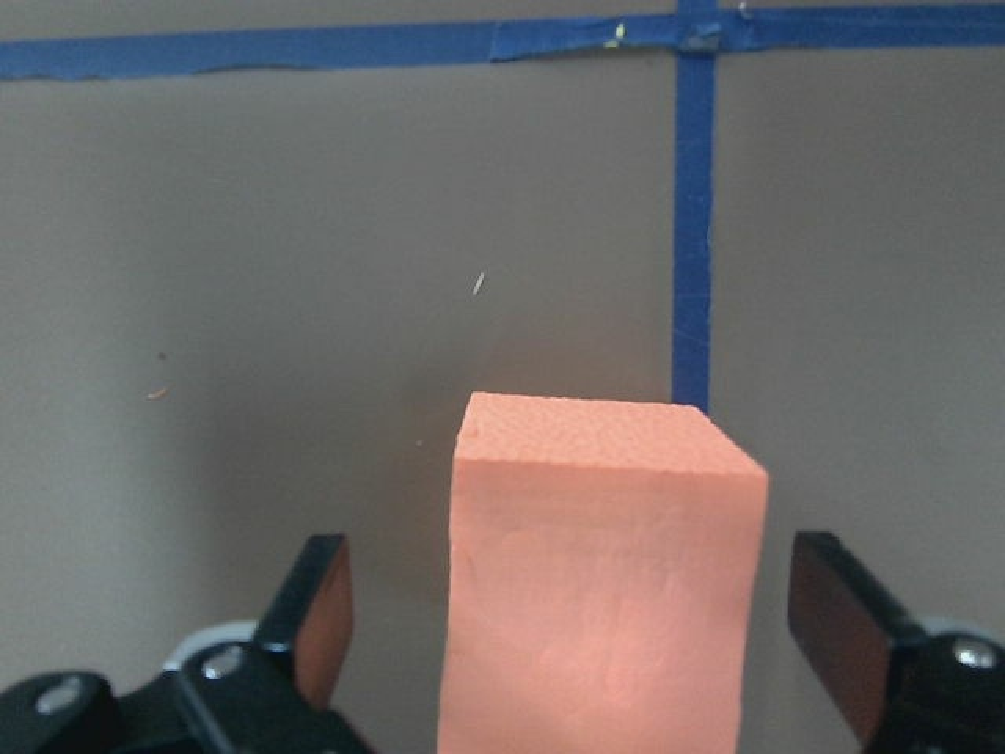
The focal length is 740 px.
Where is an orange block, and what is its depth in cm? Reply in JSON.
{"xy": [608, 517], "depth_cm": 13.7}
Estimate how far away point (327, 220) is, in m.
0.185
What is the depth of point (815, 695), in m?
0.210
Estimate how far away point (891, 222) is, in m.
0.187
